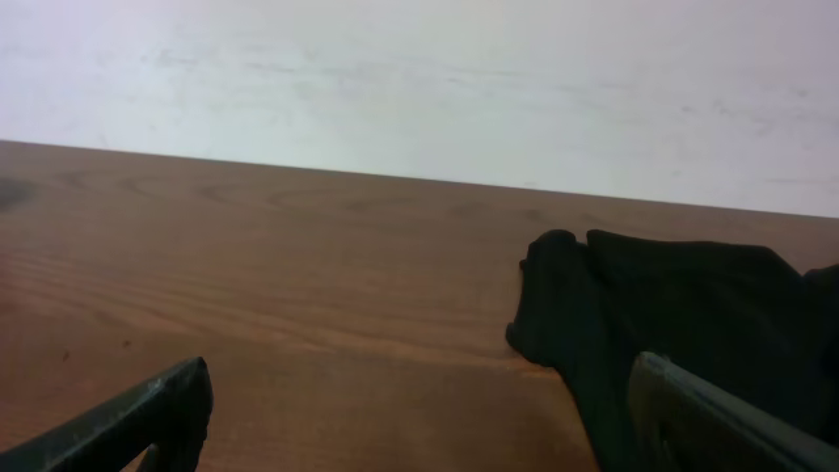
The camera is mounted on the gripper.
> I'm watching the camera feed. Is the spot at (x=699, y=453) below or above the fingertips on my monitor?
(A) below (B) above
(A) below
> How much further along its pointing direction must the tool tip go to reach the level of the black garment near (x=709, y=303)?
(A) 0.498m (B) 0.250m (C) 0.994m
(B) 0.250m
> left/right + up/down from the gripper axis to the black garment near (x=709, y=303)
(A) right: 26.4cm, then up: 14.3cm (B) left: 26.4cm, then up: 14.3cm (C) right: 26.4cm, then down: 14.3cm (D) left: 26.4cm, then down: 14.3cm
(C) right: 26.4cm, then down: 14.3cm
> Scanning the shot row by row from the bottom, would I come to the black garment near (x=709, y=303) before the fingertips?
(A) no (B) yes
(A) no
